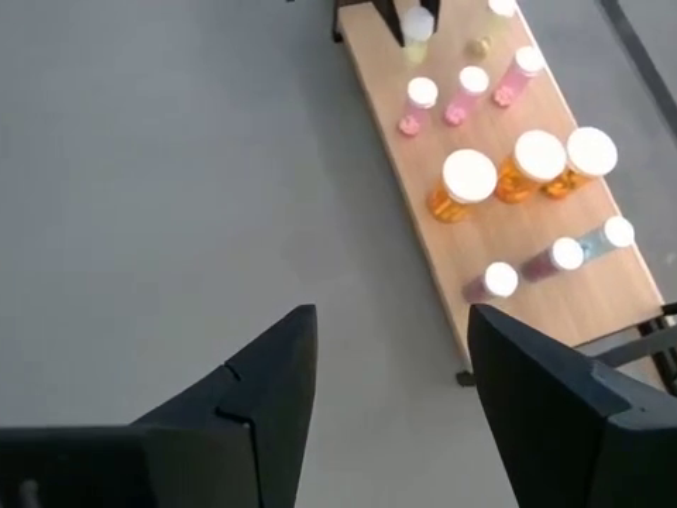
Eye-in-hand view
Do you think the spot at x=498, y=282 or the spot at x=374, y=129 is closer to the camera? -> spot at x=498, y=282
Does the gap between the lens and the spot at x=581, y=147 exceed 16 centimetres? -> Yes
What's the spatial distance between the spot at x=498, y=282 and the spot at x=481, y=131, in cm? -> 18.1
I'd like to know the distance between the spot at x=526, y=140 and the spot at x=581, y=147. (Unit: cm) -> 4.9
Looking at this photo, is the spot at x=526, y=140 farther from the camera than the spot at x=75, y=148? -> No
If you measured straight from the spot at x=54, y=98 to the spot at x=374, y=129 with a ruler, what would you get, in cm? -> 33.2
Say the depth of the spot at x=481, y=131. (Unit: cm) -> 45.1
